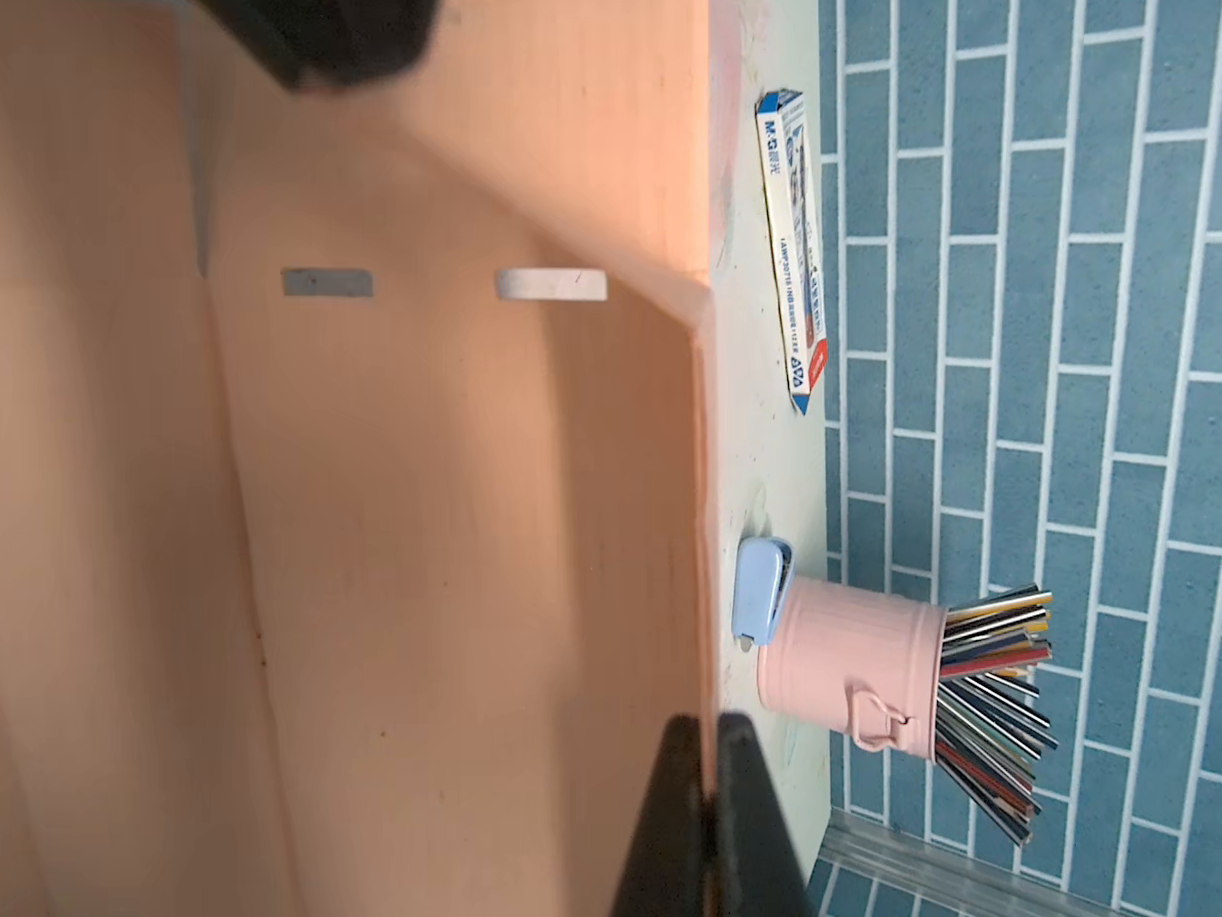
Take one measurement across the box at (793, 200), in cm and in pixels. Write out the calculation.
Physical size ≈ 19.2 cm
Edge pixels: (781, 90), (814, 387)
Apparent size = √((814 − 781)² + (387 − 90)²) = 299 px
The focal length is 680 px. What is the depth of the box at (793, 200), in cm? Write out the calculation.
Depth = focal length × physical size / apparent size = 680 × 19.2 / 299 = 43.7 cm
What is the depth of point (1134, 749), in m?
0.574
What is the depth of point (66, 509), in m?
0.121
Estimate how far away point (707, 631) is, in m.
0.086
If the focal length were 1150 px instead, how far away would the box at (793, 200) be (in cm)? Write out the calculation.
Depth = focal length × physical size / apparent size = 1150 × 19.2 / 299 = 73.8 cm
